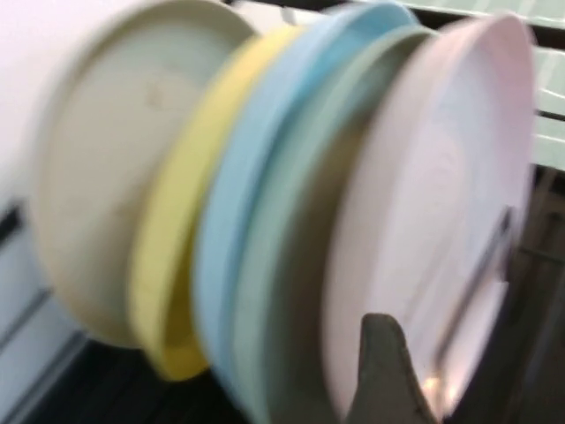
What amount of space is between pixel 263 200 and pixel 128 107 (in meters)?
0.123

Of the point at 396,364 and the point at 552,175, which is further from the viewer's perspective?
the point at 552,175

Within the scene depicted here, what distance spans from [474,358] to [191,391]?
0.561 feet

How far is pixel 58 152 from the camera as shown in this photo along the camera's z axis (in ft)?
0.795

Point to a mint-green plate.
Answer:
(282, 266)

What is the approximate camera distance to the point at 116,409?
0.345 metres

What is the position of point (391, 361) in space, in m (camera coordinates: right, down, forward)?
(0.018, 0.024, 0.090)

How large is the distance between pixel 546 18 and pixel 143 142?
1.513 feet

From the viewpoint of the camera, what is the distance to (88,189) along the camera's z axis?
10.05 inches

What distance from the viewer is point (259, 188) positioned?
175 millimetres

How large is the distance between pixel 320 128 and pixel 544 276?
0.231 m

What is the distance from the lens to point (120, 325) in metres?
0.274

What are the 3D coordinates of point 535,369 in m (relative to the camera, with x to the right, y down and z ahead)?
(0.138, 0.084, 0.299)

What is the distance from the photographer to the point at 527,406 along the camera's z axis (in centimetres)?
28.7

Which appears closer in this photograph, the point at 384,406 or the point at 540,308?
the point at 384,406

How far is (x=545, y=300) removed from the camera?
0.325 metres

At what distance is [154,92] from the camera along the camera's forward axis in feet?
0.892

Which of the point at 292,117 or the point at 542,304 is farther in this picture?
the point at 542,304
